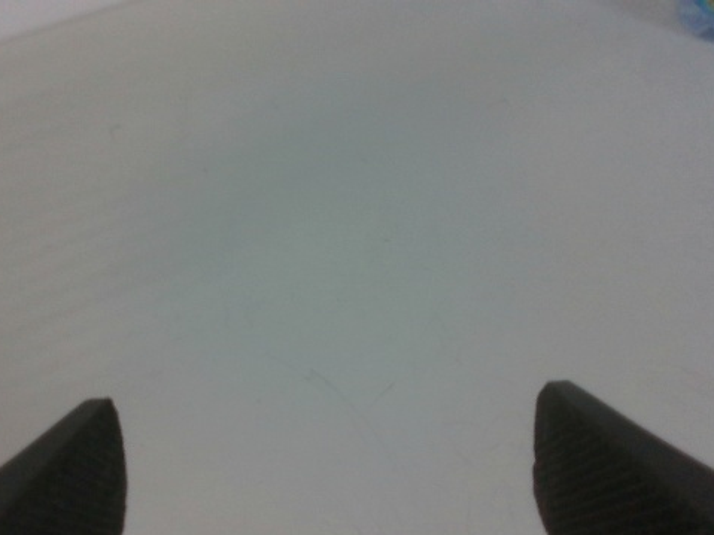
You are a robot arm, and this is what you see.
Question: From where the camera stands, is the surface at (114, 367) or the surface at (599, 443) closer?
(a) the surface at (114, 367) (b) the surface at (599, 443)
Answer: b

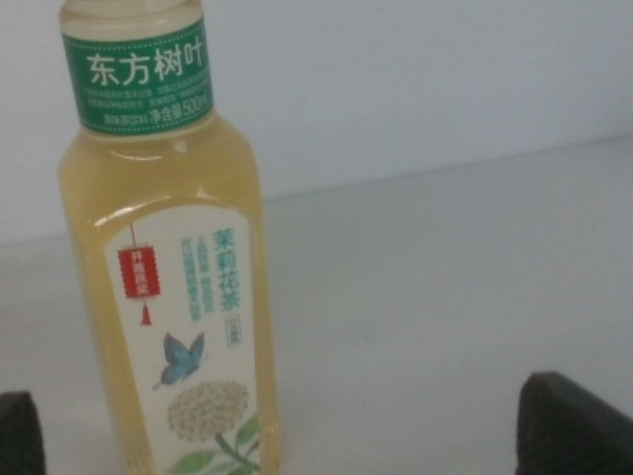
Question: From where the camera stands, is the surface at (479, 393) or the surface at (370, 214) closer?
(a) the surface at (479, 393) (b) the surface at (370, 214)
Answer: a

